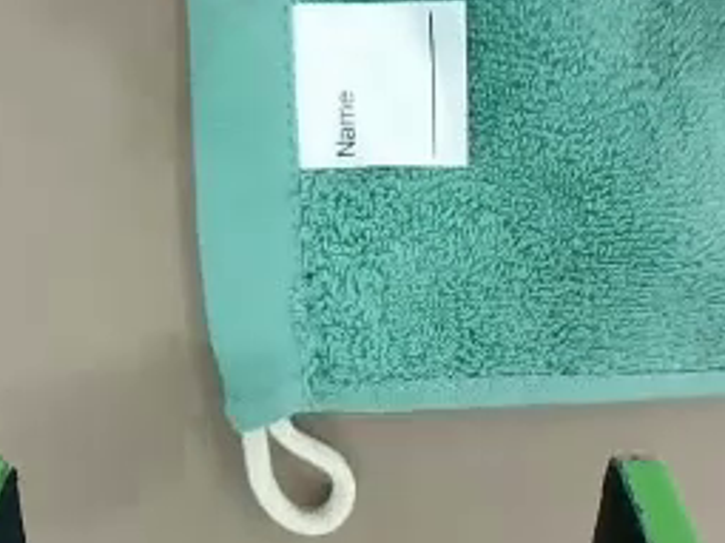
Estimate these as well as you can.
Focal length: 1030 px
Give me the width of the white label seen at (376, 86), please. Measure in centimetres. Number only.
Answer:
3.2
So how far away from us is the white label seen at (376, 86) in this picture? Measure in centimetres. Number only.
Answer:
18.6
